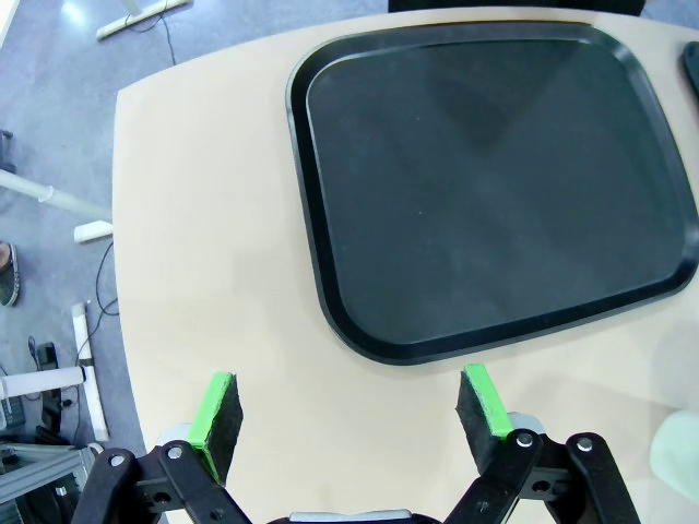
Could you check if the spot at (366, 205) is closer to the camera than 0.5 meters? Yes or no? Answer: Yes.
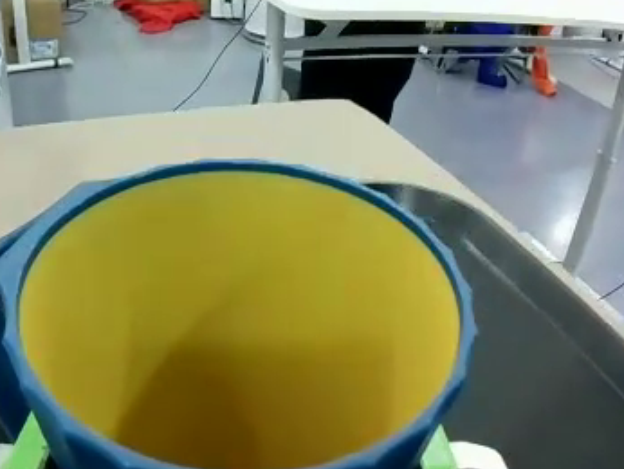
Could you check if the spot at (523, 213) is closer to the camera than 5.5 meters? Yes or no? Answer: Yes.
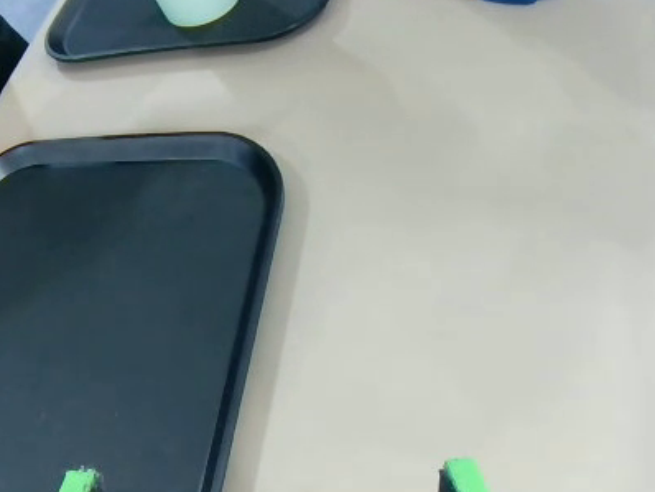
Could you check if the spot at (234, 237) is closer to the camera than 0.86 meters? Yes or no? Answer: Yes.
